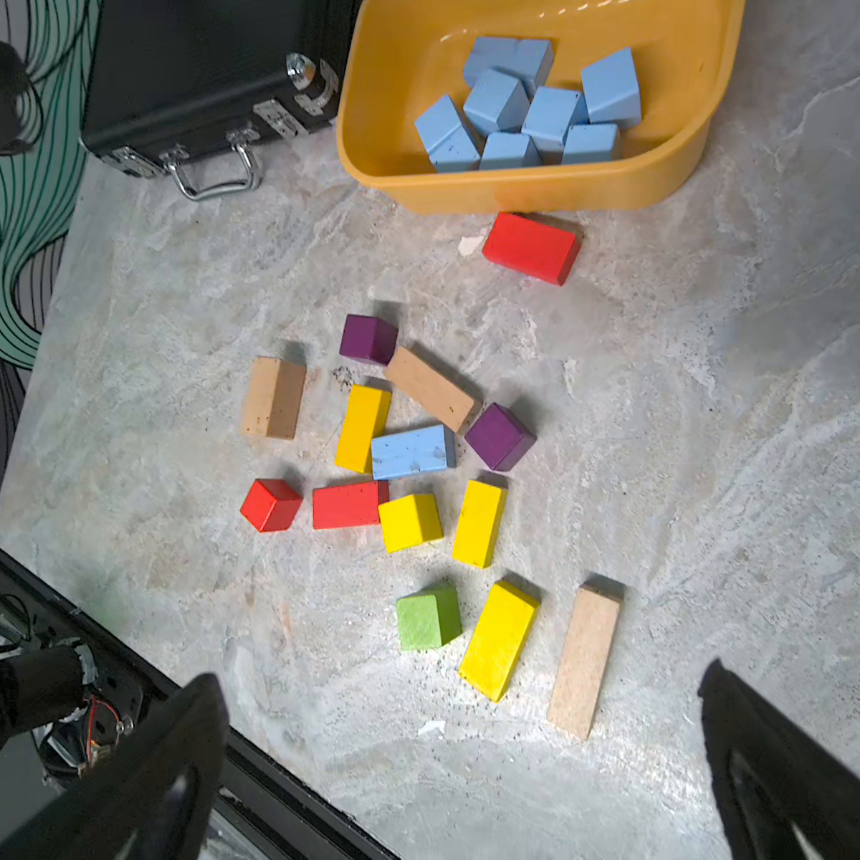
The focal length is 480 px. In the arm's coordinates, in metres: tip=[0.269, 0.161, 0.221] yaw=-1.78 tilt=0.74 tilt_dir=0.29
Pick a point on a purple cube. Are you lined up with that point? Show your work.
Purple cube: pixel (494, 437)
Where the gripper would land, going straight down: (599, 577)
Error right in the picture ≈ -0.055 m
Error up in the picture ≈ 0.078 m
Picture right, in the arm's axes = (cos(yaw), sin(yaw)) = (cos(-1.78), sin(-1.78)) = (-0.208, -0.978)
Picture up, in the arm's axes = (-sin(yaw), cos(yaw)) = (0.978, -0.208)
Move = error right * picture right + error up * picture up = -0.055 * (-0.208, -0.978) + 0.078 * (0.978, -0.208) = (0.088, 0.038) m
Goal = tip + move = (0.269, 0.161) + (0.088, 0.038) = (0.357, 0.199) m
Length of the move = sqrt(0.088^2 + 0.038^2) = 0.096 m
Lined up (within 0.02 m)? 0.096 >= 0.02, so no
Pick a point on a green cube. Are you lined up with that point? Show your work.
Green cube: pixel (428, 610)
Where the gripper would land, going straight down: (599, 577)
Error right in the picture ≈ -0.103 m
Error up in the picture ≈ -0.023 m
Picture right, in the arm's axes = (cos(yaw), sin(yaw)) = (cos(-1.78), sin(-1.78)) = (-0.208, -0.978)
Picture up, in the arm's axes = (-sin(yaw), cos(yaw)) = (0.978, -0.208)
Move = error right * picture right + error up * picture up = -0.103 * (-0.208, -0.978) + (-0.023) * (0.978, -0.208) = (-0.001, 0.106) m
Goal = tip + move = (0.269, 0.161) + (-0.001, 0.106) = (0.268, 0.267) m
Length of the move = sqrt((-0.001)^2 + 0.106^2) = 0.106 m
Lined up (within 0.02 m)? 0.106 >= 0.02, so no
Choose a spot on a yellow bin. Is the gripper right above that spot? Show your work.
Yellow bin: pixel (413, 37)
Where the gripper would land, going straight down: (599, 577)
Error right in the picture ≈ -0.122 m
Error up in the picture ≈ 0.376 m
Picture right, in the arm's axes = (cos(yaw), sin(yaw)) = (cos(-1.78), sin(-1.78)) = (-0.208, -0.978)
Picture up, in the arm's axes = (-sin(yaw), cos(yaw)) = (0.978, -0.208)
Move = error right * picture right + error up * picture up = -0.122 * (-0.208, -0.978) + 0.376 * (0.978, -0.208) = (0.393, 0.041) m
Goal = tip + move = (0.269, 0.161) + (0.393, 0.041) = (0.662, 0.202) m
Length of the move = sqrt(0.393^2 + 0.041^2) = 0.395 m
Lined up (within 0.02 m)? 0.395 >= 0.02, so no
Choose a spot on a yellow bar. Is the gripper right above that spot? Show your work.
Yellow bar: pixel (365, 416)
Where the gripper would land, going straight down: (599, 577)
Error right in the picture ≈ -0.162 m
Error up in the picture ≈ 0.100 m
Picture right, in the arm's axes = (cos(yaw), sin(yaw)) = (cos(-1.78), sin(-1.78)) = (-0.208, -0.978)
Picture up, in the arm's axes = (-sin(yaw), cos(yaw)) = (0.978, -0.208)
Move = error right * picture right + error up * picture up = -0.162 * (-0.208, -0.978) + 0.100 * (0.978, -0.208) = (0.131, 0.138) m
Goal = tip + move = (0.269, 0.161) + (0.131, 0.138) = (0.400, 0.299) m
Length of the move = sqrt(0.131^2 + 0.138^2) = 0.190 m
Lined up (within 0.02 m)? 0.190 >= 0.02, so no
